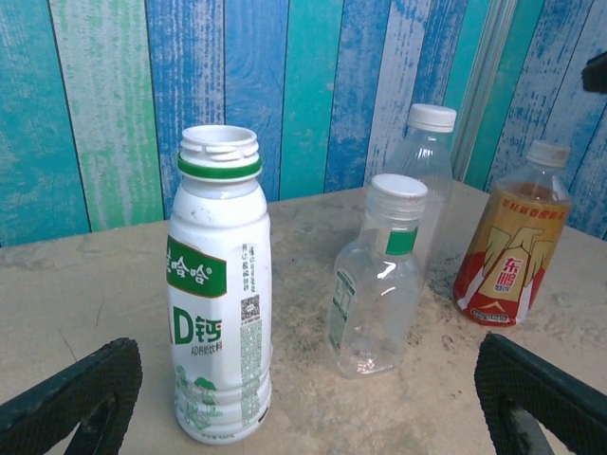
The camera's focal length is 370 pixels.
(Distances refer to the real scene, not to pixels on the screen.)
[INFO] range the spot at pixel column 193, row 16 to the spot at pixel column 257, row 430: 0.46 metres
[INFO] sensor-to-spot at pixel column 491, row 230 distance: 0.35 metres
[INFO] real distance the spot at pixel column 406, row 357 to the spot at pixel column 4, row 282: 0.40 metres
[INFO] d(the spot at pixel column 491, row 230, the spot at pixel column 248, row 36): 0.39 metres
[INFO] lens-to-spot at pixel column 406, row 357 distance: 0.33 metres
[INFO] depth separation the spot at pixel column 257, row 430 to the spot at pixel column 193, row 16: 0.19 metres
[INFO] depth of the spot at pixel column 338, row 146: 0.66 metres
